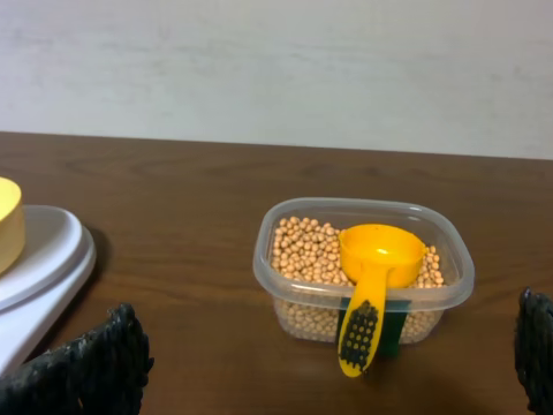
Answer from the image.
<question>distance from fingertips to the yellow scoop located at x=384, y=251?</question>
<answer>About 21.3 cm</answer>
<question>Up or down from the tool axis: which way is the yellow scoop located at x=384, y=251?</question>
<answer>Down</answer>
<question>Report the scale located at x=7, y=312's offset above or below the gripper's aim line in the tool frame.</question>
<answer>11.1 cm down</answer>
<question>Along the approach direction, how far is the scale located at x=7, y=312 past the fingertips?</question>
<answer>About 13.8 cm</answer>
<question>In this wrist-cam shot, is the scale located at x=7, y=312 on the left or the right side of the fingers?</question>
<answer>Left</answer>
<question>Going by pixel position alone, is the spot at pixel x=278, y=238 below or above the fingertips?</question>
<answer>Above</answer>
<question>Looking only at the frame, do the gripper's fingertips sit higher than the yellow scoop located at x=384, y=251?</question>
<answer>No</answer>
